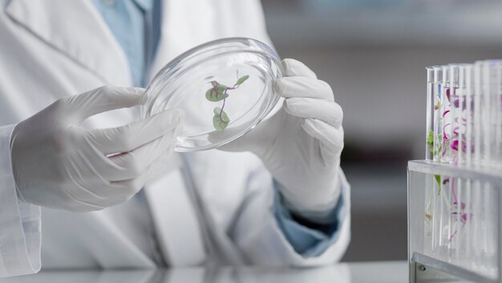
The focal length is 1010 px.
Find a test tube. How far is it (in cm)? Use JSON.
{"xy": [477, 114], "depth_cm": 62.8}
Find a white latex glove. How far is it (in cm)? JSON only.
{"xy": [89, 152], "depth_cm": 66.6}
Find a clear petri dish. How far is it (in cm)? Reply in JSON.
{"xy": [216, 91], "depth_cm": 69.6}
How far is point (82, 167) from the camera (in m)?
0.671
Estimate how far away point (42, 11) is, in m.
0.850
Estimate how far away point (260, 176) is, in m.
0.937
